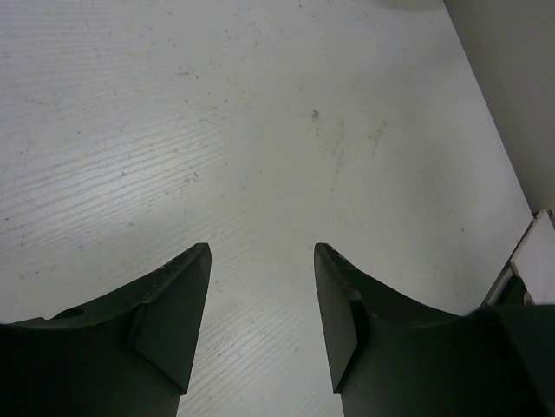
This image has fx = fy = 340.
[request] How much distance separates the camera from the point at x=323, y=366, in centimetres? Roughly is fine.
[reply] From where the picture was taken, the point at x=323, y=366 is about 25 cm away.
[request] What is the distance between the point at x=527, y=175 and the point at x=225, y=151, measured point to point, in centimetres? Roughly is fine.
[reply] The point at x=527, y=175 and the point at x=225, y=151 sit about 57 cm from each other.
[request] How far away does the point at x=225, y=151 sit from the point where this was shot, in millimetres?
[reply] The point at x=225, y=151 has a depth from the camera of 233 mm.
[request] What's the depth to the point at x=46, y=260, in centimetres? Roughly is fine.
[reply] In camera coordinates, the point at x=46, y=260 has a depth of 16 cm.
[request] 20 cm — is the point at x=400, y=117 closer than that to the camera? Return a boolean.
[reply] false
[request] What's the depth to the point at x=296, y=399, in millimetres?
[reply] The distance between the lens and the point at x=296, y=399 is 227 mm.
